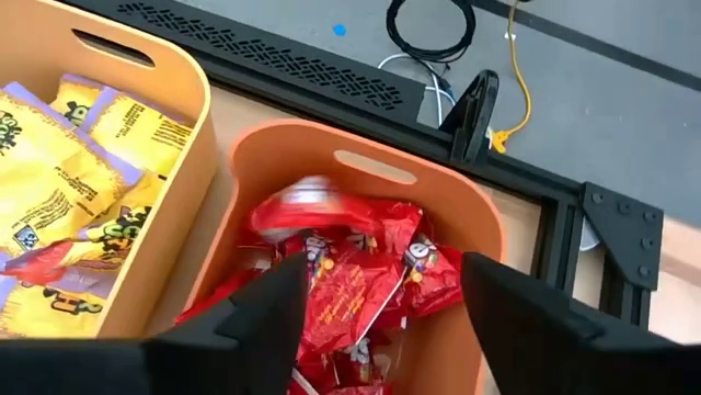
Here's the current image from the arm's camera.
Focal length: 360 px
In this photo, is the gripper on the left or the right side of the yellow packet @ [45, 312]? Answer: right
Is the red packet @ [434, 291] located at a straight-line distance of at most 16 cm from the gripper's fingertips? Answer: yep
In this photo, with respect to the orange bin @ [292, 148], does the yellow packet @ [45, 312] appear left or right? Answer: left
quick one: in the image, would the orange bin @ [292, 148] go down or up to get to the yellow packet @ [45, 312]? Answer: down
Say the robot moves its gripper 20 cm forward in the direction it's pointing. Would the fingertips end up past where they'd be level with the orange bin @ [292, 148]? Answer: yep
